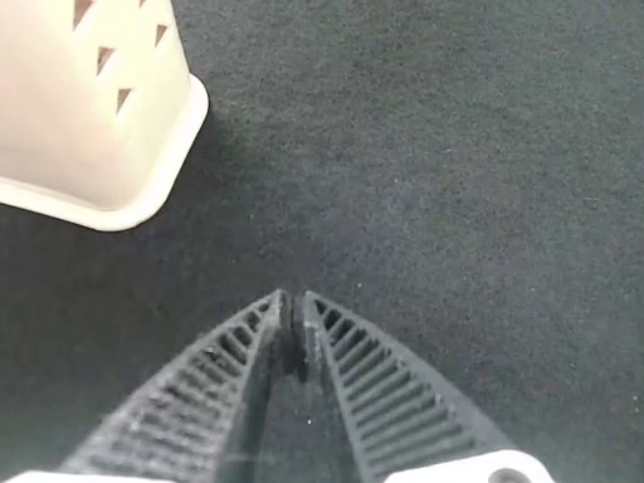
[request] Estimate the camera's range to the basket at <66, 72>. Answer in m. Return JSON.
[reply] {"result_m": 0.133}
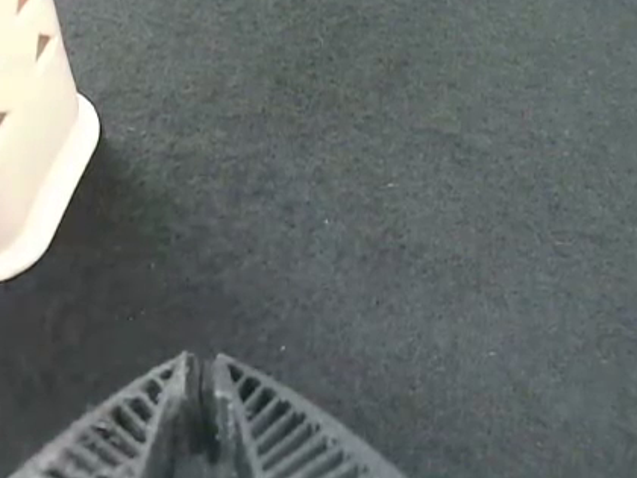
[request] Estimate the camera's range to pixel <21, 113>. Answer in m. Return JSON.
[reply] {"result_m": 0.164}
